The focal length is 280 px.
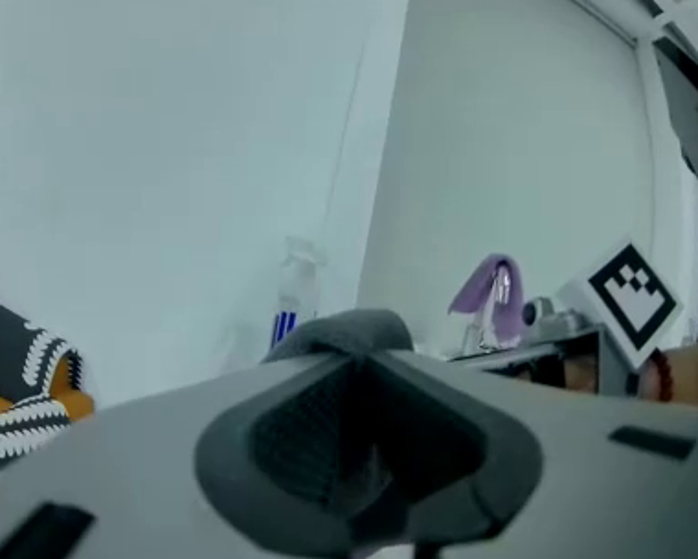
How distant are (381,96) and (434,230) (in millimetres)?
411

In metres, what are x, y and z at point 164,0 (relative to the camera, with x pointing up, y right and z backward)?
(0.691, -0.510, -0.421)

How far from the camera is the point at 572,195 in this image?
851mm

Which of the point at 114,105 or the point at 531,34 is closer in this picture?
the point at 114,105

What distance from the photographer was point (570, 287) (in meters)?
0.161

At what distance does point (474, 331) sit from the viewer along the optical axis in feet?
1.876

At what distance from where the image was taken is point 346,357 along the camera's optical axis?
0.369 feet

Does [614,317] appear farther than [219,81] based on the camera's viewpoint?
No

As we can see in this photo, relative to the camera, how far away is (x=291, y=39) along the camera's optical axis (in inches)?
19.32

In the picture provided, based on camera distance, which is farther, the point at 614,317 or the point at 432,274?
the point at 432,274

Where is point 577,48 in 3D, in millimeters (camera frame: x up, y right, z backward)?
(1018, 1089, -770)

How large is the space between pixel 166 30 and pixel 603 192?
5.371 ft

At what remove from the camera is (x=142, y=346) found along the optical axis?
1.817 feet

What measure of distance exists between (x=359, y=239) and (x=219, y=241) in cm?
29.0

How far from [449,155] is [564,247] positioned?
58.2cm

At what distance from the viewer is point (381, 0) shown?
1.627 ft

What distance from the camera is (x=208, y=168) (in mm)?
518

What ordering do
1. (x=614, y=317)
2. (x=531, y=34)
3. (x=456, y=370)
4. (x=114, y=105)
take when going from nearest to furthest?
(x=456, y=370), (x=614, y=317), (x=114, y=105), (x=531, y=34)

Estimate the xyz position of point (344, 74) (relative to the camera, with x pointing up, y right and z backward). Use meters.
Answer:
(0.462, -0.015, -0.521)

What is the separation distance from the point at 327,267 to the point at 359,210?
0.137m

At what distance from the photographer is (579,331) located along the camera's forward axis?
0.480ft

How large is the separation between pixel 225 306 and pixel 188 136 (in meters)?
0.371

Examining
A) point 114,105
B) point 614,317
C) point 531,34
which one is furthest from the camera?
point 531,34
